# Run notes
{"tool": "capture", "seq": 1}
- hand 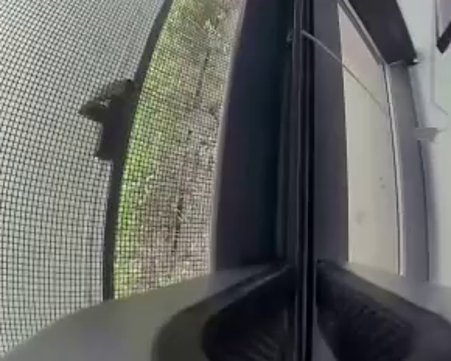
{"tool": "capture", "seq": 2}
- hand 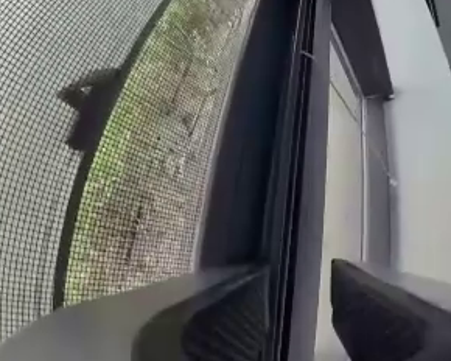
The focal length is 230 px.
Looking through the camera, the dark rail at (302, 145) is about 5.1 in away.
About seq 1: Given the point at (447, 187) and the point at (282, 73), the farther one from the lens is the point at (447, 187).
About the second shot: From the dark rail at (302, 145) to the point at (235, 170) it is 1.8 in.
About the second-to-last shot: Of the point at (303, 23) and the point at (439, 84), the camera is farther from the point at (439, 84).
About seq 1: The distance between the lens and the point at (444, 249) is 19.2 in.
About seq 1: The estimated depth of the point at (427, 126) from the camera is 21.7 in.
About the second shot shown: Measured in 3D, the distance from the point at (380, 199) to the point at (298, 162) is 26.6 in.
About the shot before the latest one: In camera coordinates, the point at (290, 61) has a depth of 5.0 in.
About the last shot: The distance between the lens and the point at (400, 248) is 23.0 in.
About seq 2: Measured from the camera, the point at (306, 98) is 5.2 in away.
